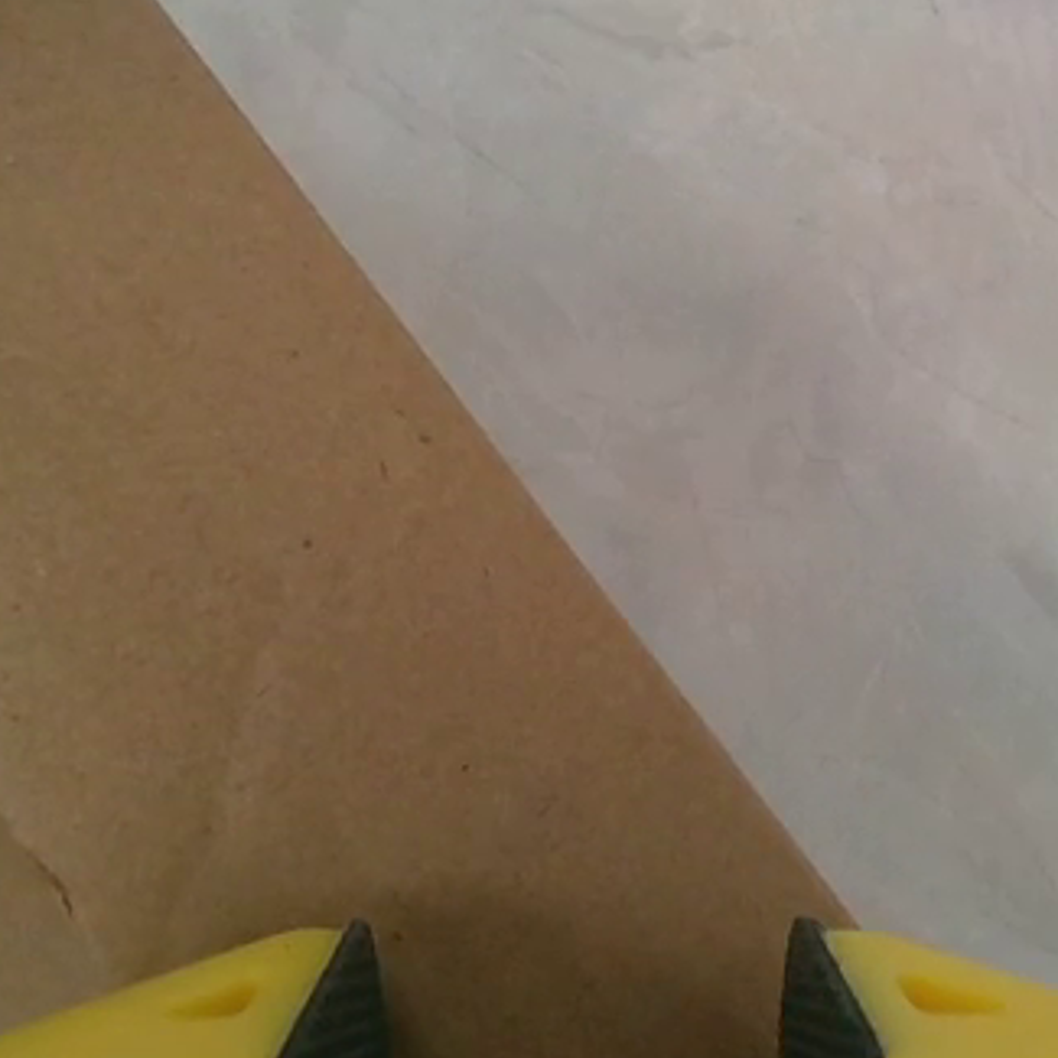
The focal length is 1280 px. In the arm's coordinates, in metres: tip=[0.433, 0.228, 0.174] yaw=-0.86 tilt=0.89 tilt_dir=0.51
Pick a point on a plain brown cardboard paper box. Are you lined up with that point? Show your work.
Plain brown cardboard paper box: pixel (209, 594)
Where the gripper would land if lowered vertically: (567, 1003)
Offset right in the image ≈ -0.029 m
Offset up in the image ≈ 0.032 m
Image right, in the arm's axes = (cos(yaw), sin(yaw)) = (cos(-0.86), sin(-0.86)) = (0.652, -0.758)
Image up, in the arm's axes = (-sin(yaw), cos(yaw)) = (0.758, 0.652)
Move = offset right × image right + offset up × image up = -0.029 × (0.652, -0.758) + 0.032 × (0.758, 0.652) = (0.005, 0.043) m
New position = tip + move = (0.433, 0.228) + (0.005, 0.043) = (0.438, 0.271) m
Distance to move = √(0.005² + 0.043²) = 0.043 m
Lined up (within 0.02 m)? 0.043 ≥ 0.02, so no
